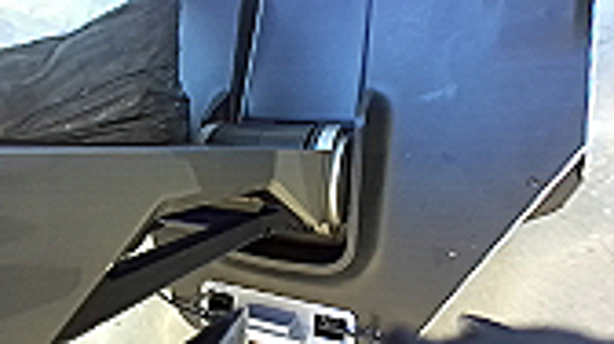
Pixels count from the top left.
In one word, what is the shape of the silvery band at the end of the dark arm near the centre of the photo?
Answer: Curved
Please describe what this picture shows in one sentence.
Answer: The picture shows a close view of a dark, angular mechanical arm meeting a recess in a smooth bluish-grey panel, with dark wrinkled material at the upper left and a pale, sunlit surface at the right.
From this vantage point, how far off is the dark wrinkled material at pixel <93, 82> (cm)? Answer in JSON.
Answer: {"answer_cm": 20.2}
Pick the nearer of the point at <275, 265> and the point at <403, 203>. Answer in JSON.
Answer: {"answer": "point at <403, 203>"}
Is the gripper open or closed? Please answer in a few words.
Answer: It cannot be determined clearly.
